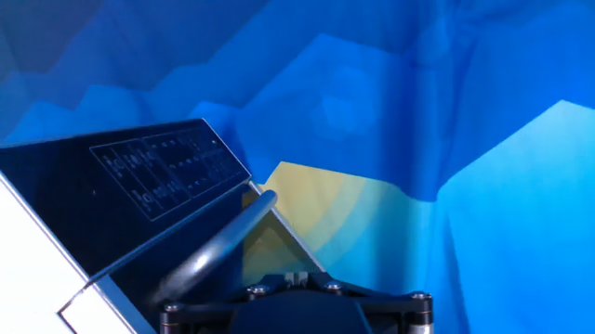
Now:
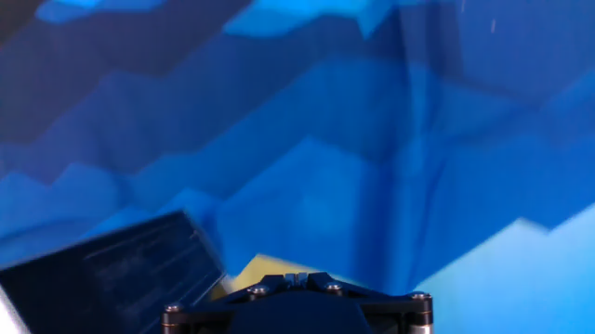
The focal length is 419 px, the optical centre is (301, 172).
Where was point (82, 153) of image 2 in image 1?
[101, 73]
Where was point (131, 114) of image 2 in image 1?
[142, 28]
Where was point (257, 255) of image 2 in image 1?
[281, 162]
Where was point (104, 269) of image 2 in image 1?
[114, 159]
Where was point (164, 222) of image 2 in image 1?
[179, 127]
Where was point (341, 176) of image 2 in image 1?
[359, 73]
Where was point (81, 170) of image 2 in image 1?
[103, 90]
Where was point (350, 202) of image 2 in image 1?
[370, 100]
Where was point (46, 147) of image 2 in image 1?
[68, 71]
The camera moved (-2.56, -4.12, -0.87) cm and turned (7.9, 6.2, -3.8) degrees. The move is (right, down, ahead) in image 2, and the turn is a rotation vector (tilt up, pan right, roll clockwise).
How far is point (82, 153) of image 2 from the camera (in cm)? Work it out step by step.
Match in image 1: (101, 73)
Lens distortion: small
Without the rotation = (101, 73) rotated by (-7.9, -6.2, 3.8) degrees = (54, 114)
Shift in y = 114 − 153 = -39 px
Pixels from centre = 114 − 172 = -58 px
Depth = (focal length × move down − pixels from centre × move ahead) / shift = (419 × (-4.12) − (-58) × (-0.87)) / (-39) = (-1726.28 − 50.46) / (-39) = -1776.74 / (-39) = 45.6 cm
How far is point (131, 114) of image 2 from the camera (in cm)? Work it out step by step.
Match in image 1: (142, 28)
Lens distortion: small
Without the rotation = (142, 28) rotated by (-7.9, -6.2, 3.8) degrees = (104, 73)
Shift in y = 73 − 114 = -41 px
Pixels from centre = 73 − 172 = -99 px
Depth = (focal length × move down − pixels from centre × move ahead) / shift = (419 × (-4.12) − (-99) × (-0.87)) / (-41) = (-1726.28 − 86.13) / (-41) = -1812.41 / (-41) = 44.2 cm
